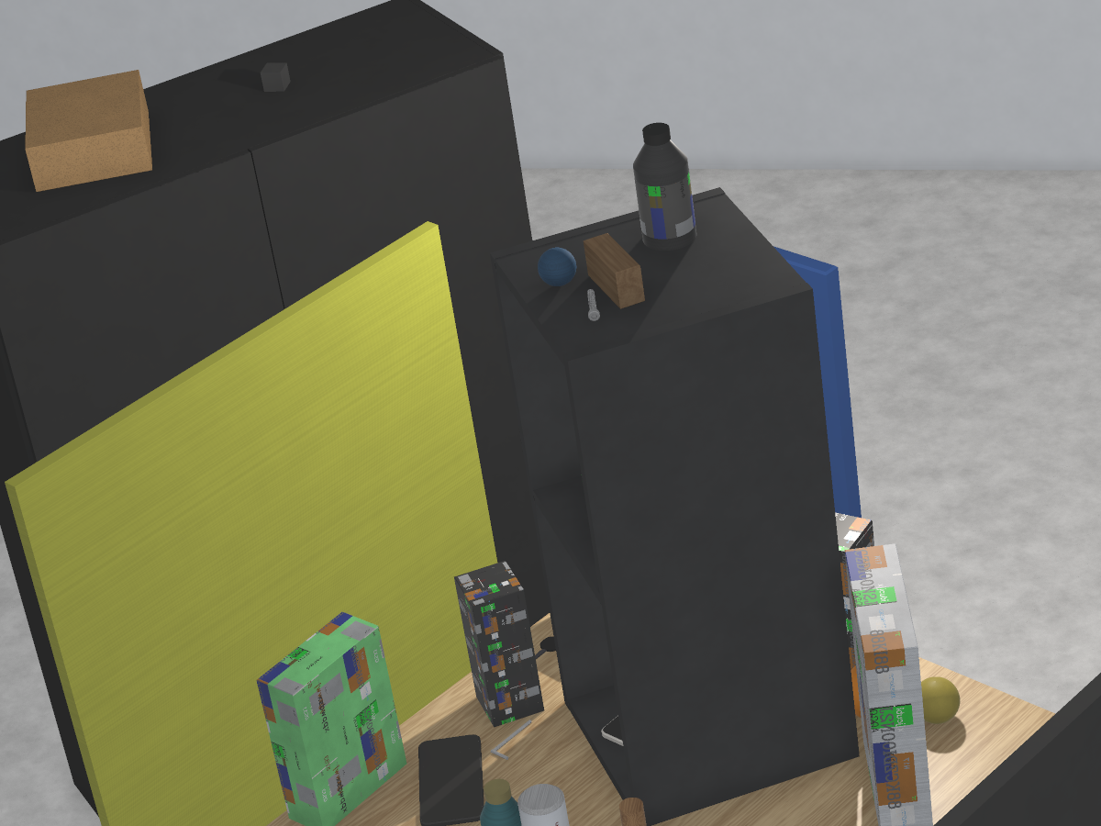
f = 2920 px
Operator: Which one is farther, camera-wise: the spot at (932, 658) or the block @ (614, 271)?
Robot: The more distant is the spot at (932, 658).
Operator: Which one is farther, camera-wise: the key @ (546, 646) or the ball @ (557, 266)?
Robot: The more distant is the key.
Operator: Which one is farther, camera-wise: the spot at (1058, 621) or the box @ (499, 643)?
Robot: The more distant is the spot at (1058, 621).
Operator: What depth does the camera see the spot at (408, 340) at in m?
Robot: Maybe 3.94 metres.
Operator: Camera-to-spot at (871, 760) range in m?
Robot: About 3.35 metres.
